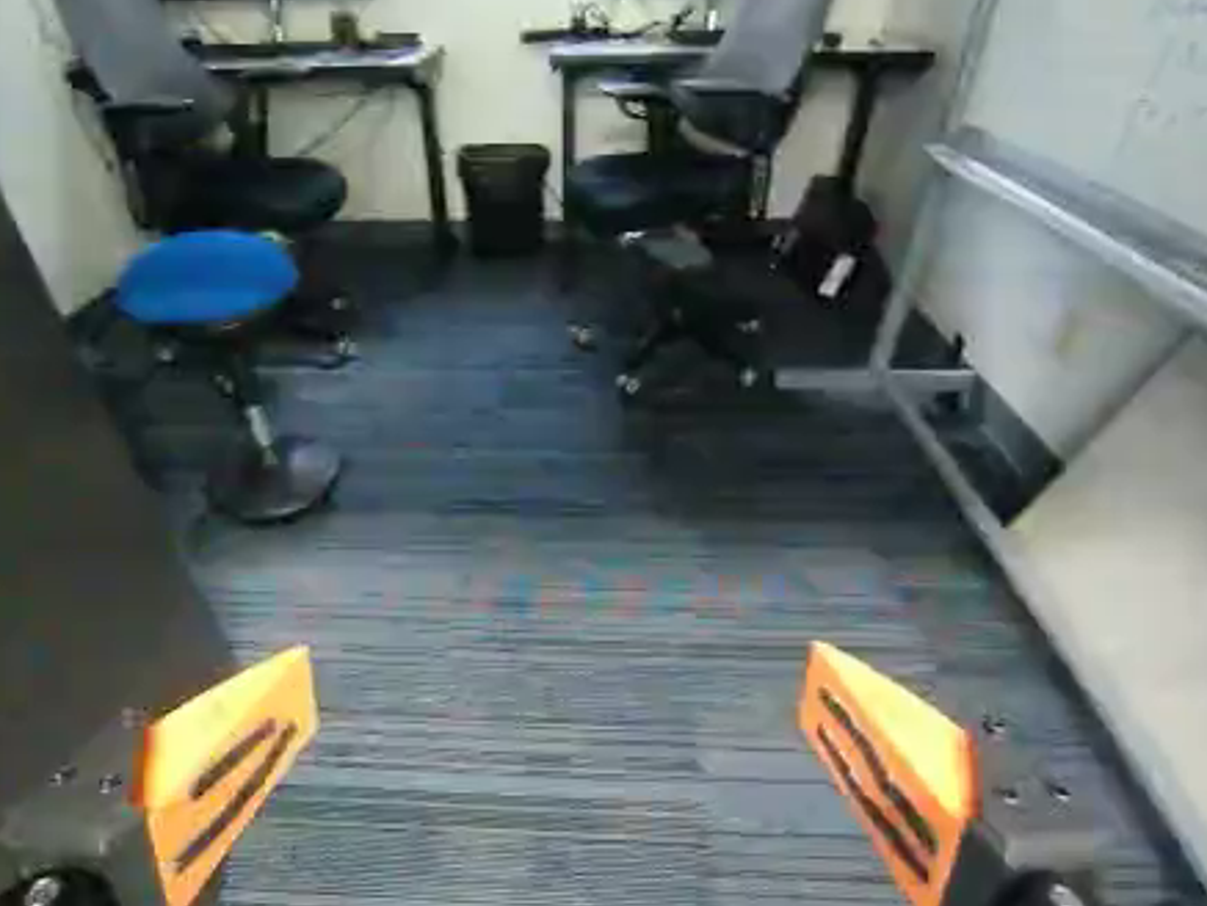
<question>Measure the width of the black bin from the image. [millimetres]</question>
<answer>302 millimetres</answer>
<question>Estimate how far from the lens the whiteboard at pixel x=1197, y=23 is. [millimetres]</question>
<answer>Roughly 828 millimetres.</answer>
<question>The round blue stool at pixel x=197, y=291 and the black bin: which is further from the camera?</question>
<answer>The black bin.</answer>
